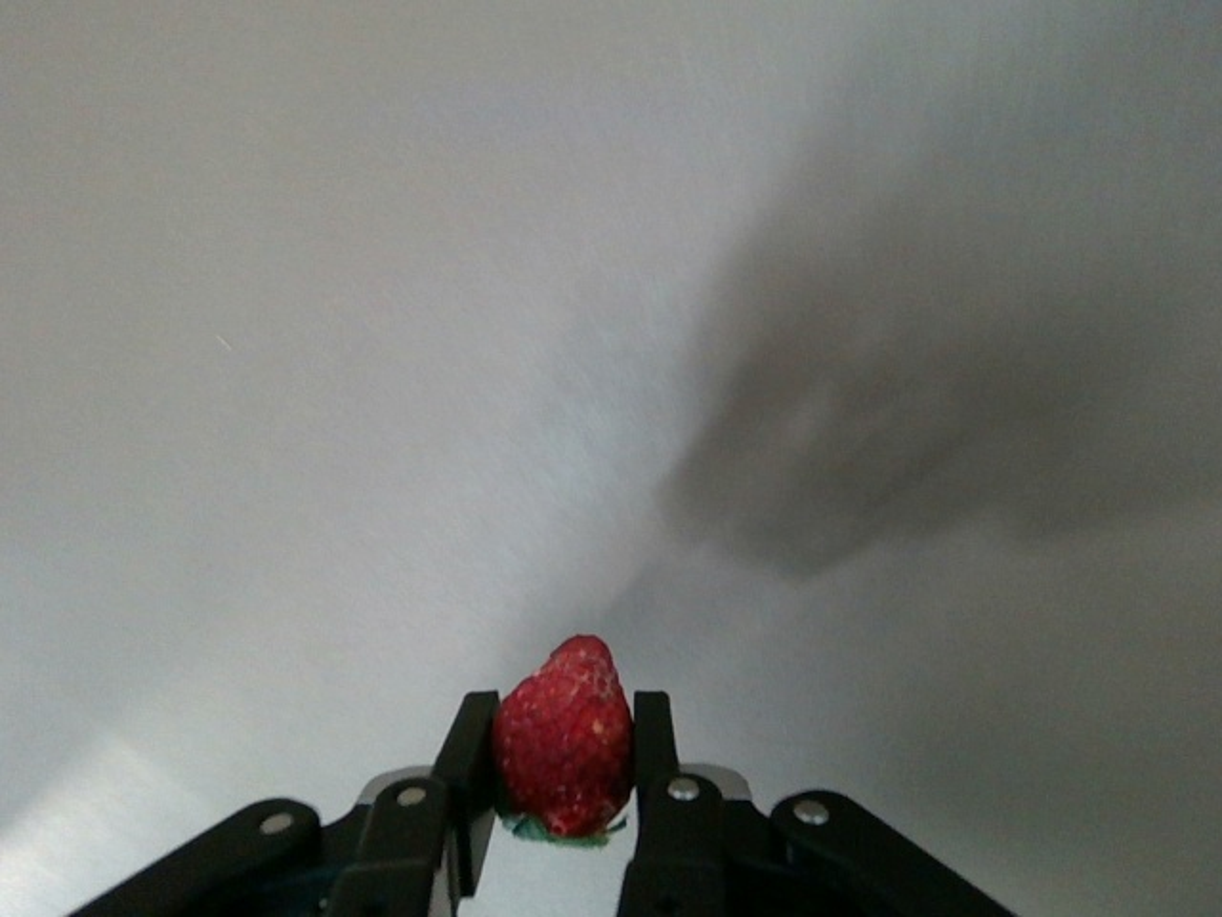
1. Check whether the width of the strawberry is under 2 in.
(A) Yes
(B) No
(A)
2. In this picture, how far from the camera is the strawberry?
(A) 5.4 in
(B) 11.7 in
(A)
